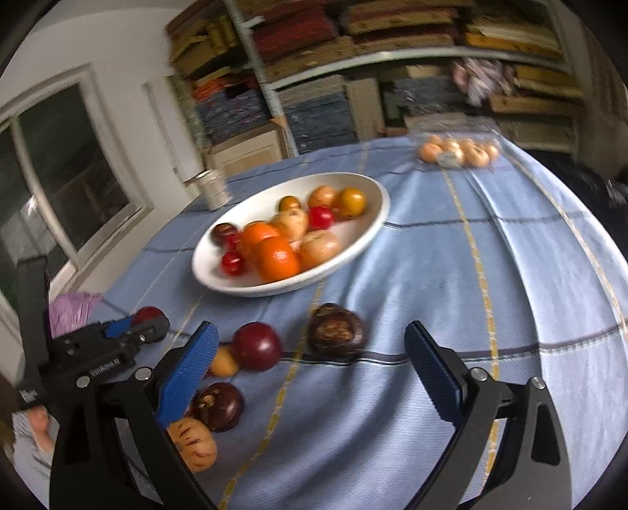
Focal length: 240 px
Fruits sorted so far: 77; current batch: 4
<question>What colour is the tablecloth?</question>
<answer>Blue with yellow stripes</answer>
<question>Under 5 inches from the camera, the mangosteen at (338, 332)?</question>
<answer>Nope</answer>
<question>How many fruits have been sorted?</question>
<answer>So far, 77 fruits have been sorted.</answer>
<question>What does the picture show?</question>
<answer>A gripper reaches over a cloth-covered table with loose fruit and a dish of mixed fruit, with loaded shelves in the background.</answer>
